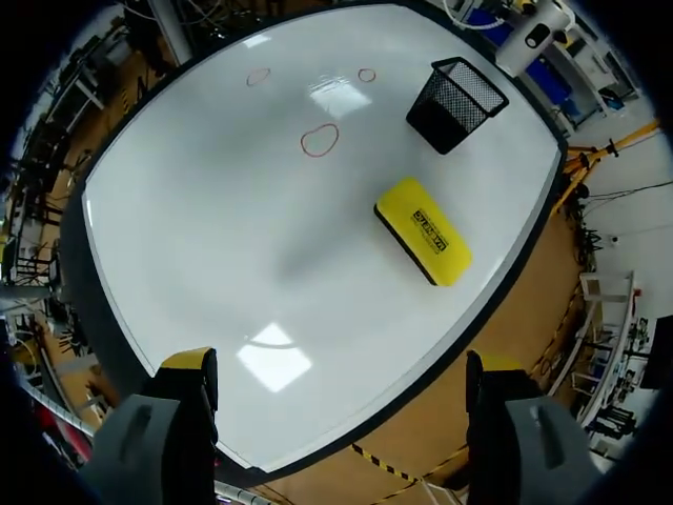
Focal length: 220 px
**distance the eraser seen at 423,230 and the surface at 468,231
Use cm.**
8.1 cm.

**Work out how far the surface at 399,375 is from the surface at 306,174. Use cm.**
23.7 cm.

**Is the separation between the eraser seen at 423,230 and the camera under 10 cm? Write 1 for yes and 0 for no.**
0

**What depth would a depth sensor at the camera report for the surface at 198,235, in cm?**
20.3 cm.

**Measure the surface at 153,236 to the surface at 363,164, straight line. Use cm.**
26.5 cm.

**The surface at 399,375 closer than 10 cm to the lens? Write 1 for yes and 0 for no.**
0

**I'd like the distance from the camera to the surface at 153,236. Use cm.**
19.6 cm.

